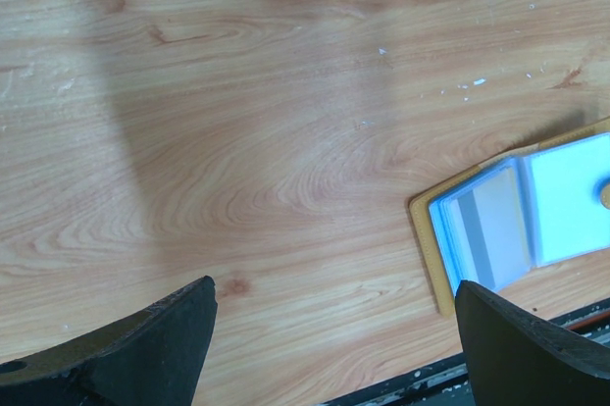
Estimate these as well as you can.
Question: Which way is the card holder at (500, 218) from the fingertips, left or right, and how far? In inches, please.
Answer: Estimate: 4.5 in right.

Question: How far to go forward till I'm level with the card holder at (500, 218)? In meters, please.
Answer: Roughly 0.117 m ahead of the tips.

